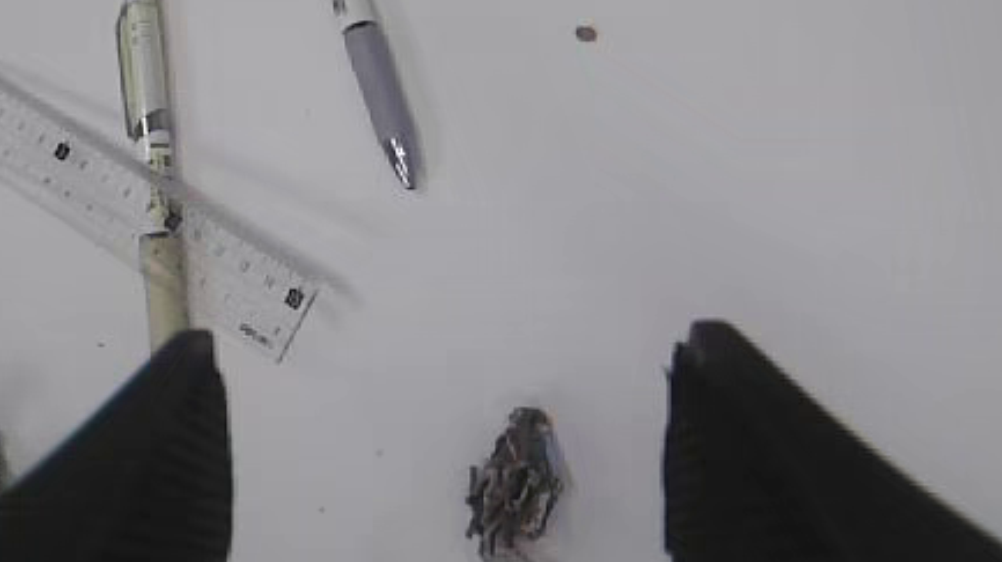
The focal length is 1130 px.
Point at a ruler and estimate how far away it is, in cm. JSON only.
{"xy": [253, 292], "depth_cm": 33.9}
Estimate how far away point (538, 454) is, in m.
0.32
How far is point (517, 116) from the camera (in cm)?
35.2
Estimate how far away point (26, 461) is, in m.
0.36
